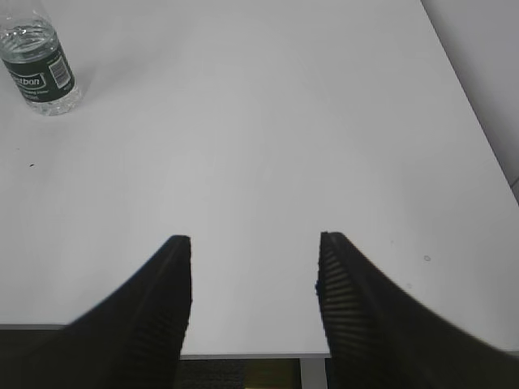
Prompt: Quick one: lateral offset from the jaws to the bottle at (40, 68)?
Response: left by 22.7cm

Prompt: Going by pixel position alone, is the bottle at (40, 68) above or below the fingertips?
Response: above

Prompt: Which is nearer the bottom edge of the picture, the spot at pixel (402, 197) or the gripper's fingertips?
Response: the gripper's fingertips

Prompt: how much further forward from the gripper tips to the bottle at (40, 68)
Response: 34.9cm

